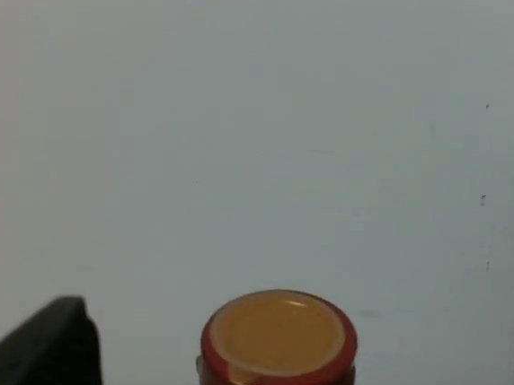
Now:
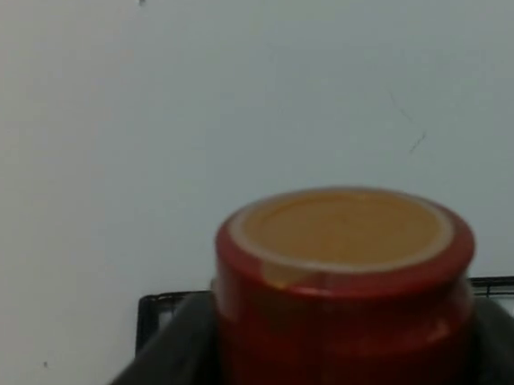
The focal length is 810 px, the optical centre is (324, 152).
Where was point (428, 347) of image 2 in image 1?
on the gripper
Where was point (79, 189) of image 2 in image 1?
out of view
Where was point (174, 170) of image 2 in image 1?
out of view
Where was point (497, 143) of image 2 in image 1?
out of view
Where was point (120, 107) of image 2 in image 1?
out of view
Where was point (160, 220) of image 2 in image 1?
out of view
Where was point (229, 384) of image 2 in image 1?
on the gripper
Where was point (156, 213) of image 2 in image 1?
out of view
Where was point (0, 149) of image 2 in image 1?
out of view
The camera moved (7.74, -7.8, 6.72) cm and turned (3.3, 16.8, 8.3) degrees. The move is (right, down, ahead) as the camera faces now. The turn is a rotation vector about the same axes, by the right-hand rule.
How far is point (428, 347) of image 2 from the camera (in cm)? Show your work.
Match in image 1: it moves with the camera, so can't triangulate
Estimated depth ≈ 9.1 cm
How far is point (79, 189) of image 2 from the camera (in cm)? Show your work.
Match in image 1: out of view, so can't triangulate
Estimated depth ≈ 29.8 cm
